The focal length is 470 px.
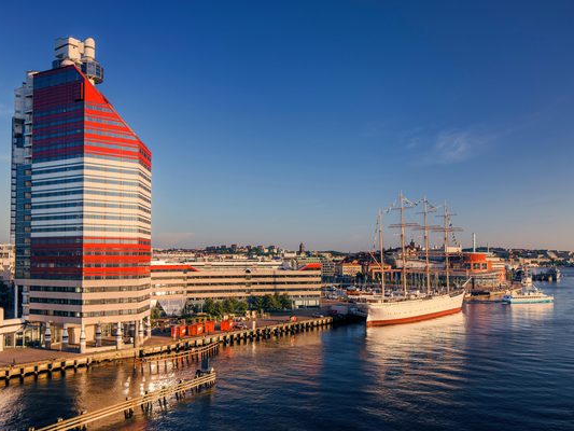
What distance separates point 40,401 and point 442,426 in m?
54.1

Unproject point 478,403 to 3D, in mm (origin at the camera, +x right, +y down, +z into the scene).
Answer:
(26636, 26137, 64913)

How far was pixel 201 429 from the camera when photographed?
5681 centimetres

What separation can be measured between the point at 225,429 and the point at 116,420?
13.5 metres

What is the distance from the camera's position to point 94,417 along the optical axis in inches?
2192

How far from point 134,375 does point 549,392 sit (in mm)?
66022

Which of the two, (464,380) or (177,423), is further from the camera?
(464,380)

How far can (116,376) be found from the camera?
80139mm

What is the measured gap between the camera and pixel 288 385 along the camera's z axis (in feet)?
245

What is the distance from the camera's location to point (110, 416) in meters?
59.1

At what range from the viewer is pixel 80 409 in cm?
6149

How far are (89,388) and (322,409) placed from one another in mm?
36017

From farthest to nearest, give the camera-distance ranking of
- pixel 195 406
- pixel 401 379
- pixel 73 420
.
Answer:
pixel 401 379, pixel 195 406, pixel 73 420

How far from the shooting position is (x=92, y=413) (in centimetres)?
5552

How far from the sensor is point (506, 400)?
66.2 meters

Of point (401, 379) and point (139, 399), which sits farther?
point (401, 379)

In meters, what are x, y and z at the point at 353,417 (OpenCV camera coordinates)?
(8.59, 25.95, 60.38)

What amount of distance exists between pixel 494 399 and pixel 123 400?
5232cm

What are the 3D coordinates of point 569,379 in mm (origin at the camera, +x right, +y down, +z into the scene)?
(46177, 26921, 76127)

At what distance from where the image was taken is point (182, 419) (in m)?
59.9

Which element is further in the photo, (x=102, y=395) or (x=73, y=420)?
(x=102, y=395)

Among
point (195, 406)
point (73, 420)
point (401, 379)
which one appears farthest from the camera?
point (401, 379)

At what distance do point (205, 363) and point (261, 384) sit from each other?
9501 mm
